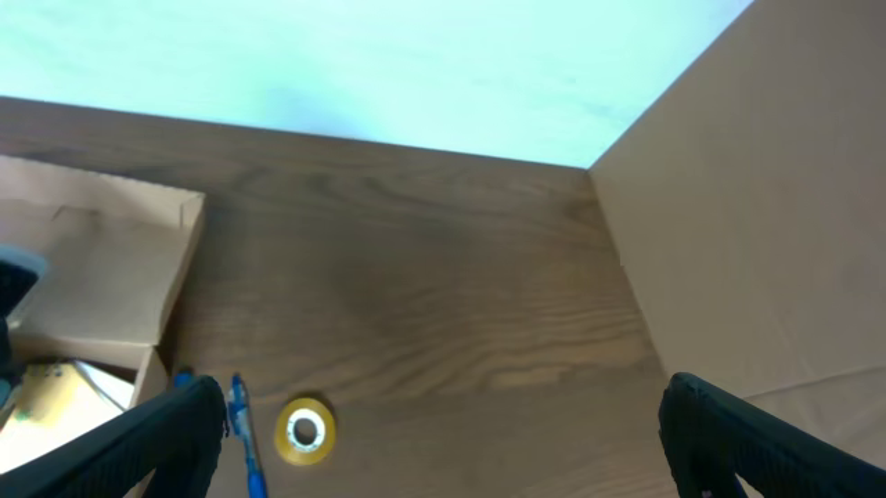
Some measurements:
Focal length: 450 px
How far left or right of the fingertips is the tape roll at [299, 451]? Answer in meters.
left by 0.127 m
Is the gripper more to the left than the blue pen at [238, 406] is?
no
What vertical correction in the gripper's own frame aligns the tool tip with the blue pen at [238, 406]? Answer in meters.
down by 0.233 m
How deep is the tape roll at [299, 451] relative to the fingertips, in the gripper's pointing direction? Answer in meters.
0.217 m
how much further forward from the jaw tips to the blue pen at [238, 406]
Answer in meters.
0.241 m
